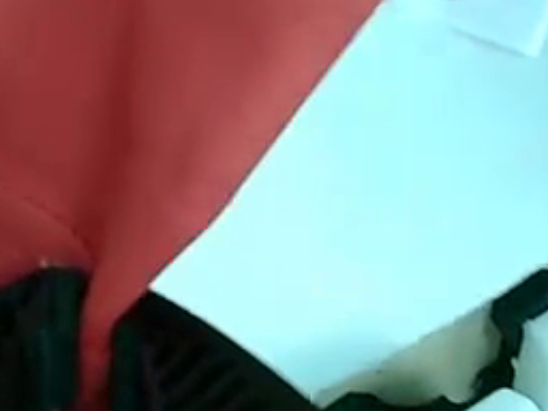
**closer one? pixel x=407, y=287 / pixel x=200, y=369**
pixel x=200, y=369

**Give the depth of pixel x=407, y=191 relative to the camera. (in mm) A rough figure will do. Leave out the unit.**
201

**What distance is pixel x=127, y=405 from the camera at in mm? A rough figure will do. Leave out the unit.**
122

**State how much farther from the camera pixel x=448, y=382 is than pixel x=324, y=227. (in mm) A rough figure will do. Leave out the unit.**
61

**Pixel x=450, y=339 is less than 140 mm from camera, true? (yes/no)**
no

